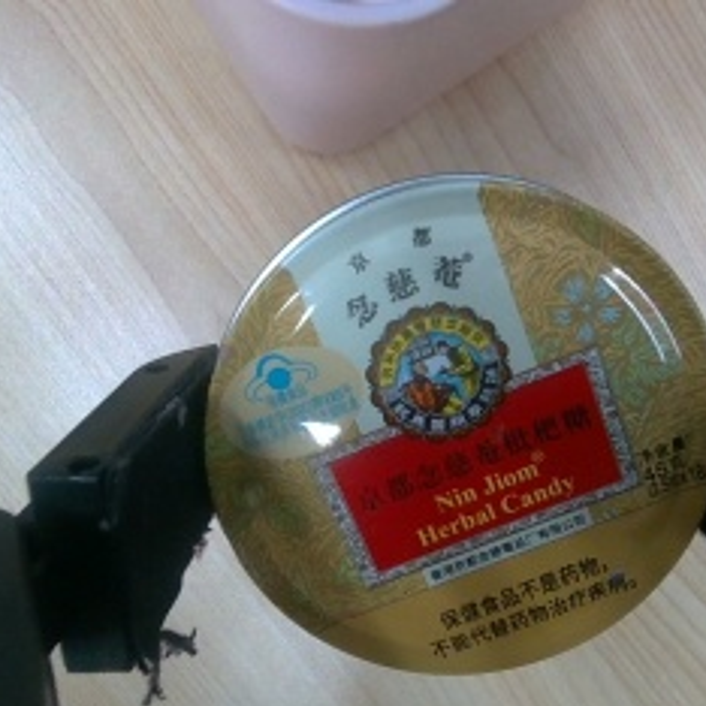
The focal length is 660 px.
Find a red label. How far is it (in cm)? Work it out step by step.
Pixel: (435, 490)
Edge pixels: (358, 522), (604, 423)
Size in pixels = √((604 − 358)² + (522 − 423)²) = 265 px
Real size ≈ 3.3 cm
Distance = focal length × real size ÷ size in pixels = 660 × 3.3 ÷ 265 = 8.2 cm
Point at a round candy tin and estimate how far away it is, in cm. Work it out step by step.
Pixel: (466, 414)
Edge pixels: (466, 176), (466, 671)
Size in pixels = 671 − 176 = 495 px
Real size ≈ 6.4 cm
Distance = focal length × real size ÷ size in pixels = 660 × 6.4 ÷ 495 = 8.5 cm
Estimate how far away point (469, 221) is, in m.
0.076
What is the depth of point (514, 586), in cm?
8.5
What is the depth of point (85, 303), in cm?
21.4
